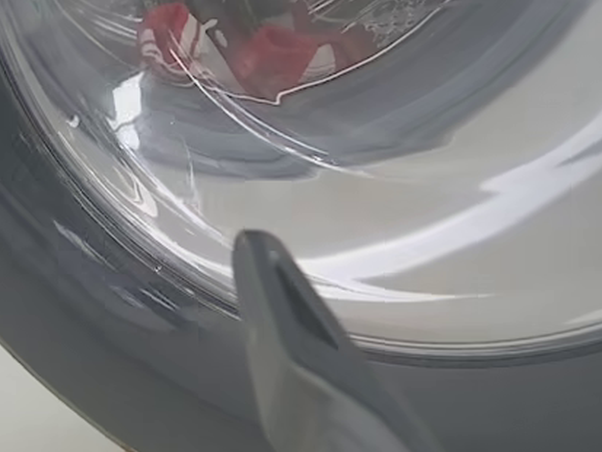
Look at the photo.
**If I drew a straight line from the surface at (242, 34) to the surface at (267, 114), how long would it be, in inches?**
2.0 inches

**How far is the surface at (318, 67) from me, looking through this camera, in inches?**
16.8 inches

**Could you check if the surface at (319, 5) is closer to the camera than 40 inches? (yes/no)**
yes

